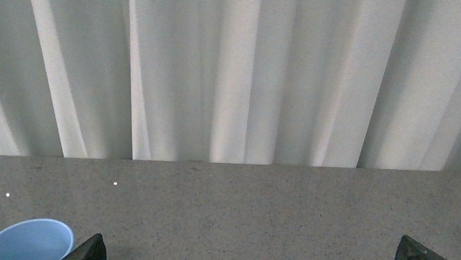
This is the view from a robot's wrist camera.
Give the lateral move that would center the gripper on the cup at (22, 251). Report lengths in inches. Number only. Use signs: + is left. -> 8.3
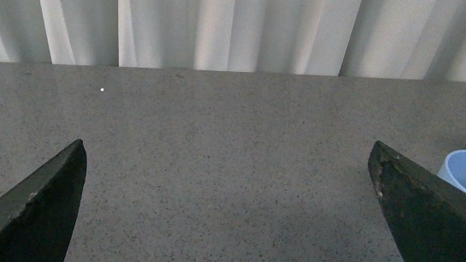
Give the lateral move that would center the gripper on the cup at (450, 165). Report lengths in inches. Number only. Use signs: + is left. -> -9.9
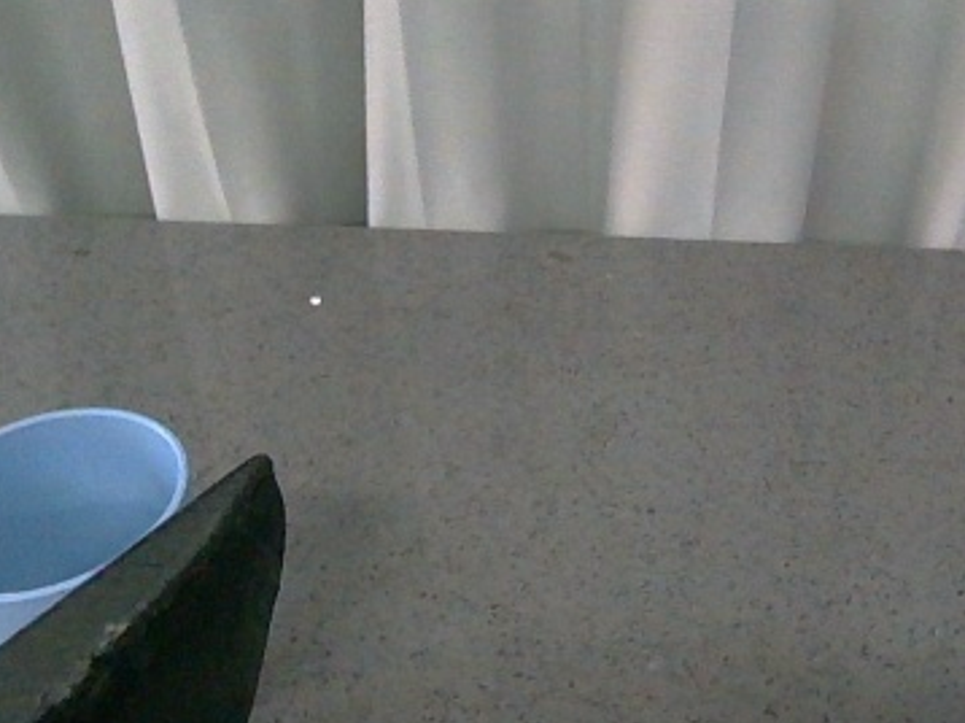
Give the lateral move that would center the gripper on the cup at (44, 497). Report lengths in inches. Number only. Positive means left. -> 8.1
